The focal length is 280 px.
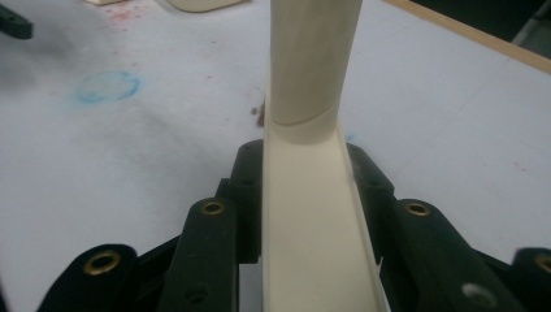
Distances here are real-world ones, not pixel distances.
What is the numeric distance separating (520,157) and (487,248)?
10.5 centimetres

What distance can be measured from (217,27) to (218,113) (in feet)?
0.473

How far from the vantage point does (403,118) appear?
250 millimetres

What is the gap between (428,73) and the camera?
30.1 centimetres

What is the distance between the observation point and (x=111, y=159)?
0.194m

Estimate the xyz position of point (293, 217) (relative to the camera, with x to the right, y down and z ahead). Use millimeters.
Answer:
(5, 17, 79)

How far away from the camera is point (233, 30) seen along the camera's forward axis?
0.322m

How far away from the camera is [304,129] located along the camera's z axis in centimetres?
9.5

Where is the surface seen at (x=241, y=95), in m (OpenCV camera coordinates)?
(-0.030, -0.053, 0.249)

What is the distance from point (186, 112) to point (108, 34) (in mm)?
151

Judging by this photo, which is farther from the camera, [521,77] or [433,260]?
[521,77]

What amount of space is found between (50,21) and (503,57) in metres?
0.517

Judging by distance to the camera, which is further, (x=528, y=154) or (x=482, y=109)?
(x=482, y=109)

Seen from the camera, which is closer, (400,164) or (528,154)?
(400,164)

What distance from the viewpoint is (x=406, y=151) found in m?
0.225

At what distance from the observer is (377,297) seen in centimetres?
6.5

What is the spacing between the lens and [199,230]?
0.064 meters

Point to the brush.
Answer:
(312, 78)
